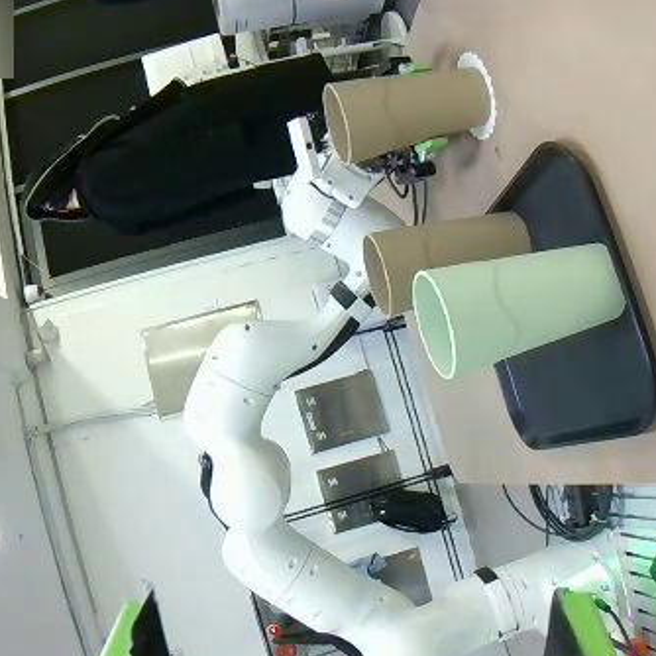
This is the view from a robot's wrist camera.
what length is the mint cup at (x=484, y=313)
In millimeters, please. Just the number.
166
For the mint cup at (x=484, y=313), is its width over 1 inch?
yes
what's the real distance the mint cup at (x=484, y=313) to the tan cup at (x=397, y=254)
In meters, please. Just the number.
0.169
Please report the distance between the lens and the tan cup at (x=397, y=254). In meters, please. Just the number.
0.654
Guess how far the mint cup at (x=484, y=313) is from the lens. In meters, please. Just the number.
0.511
